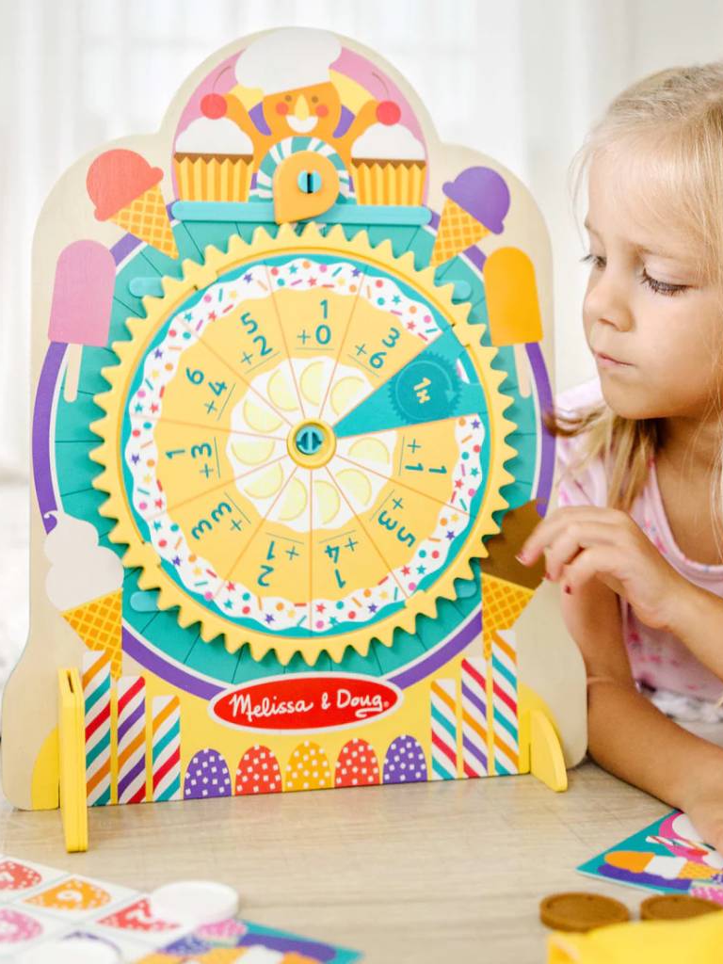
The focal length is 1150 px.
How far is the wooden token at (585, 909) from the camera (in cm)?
60.6
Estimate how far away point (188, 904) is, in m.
0.606
